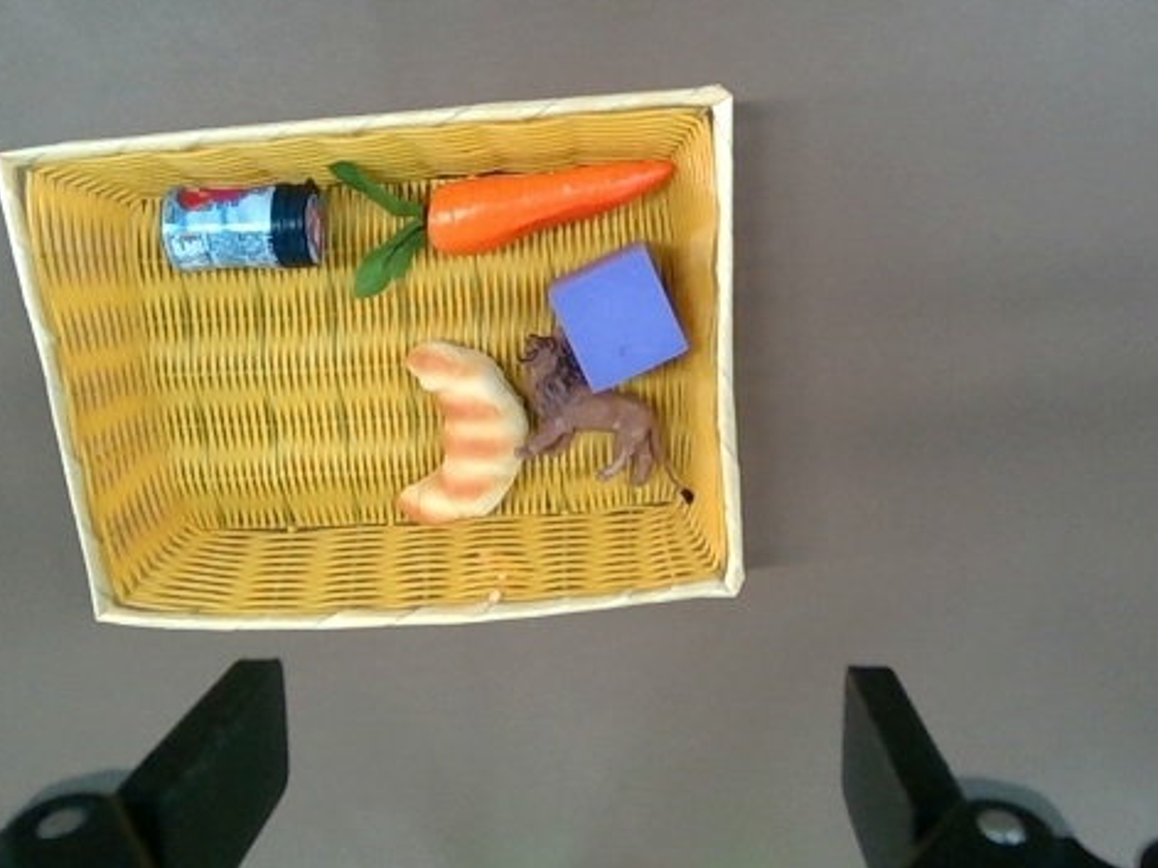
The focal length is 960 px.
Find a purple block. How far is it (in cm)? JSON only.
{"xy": [613, 306], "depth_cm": 52.3}
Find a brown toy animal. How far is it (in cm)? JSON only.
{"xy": [569, 409], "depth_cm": 56.2}
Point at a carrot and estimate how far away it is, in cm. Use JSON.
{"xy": [475, 215], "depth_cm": 52.7}
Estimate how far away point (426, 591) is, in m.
0.562
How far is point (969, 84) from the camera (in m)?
0.555
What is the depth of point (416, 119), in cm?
48.9
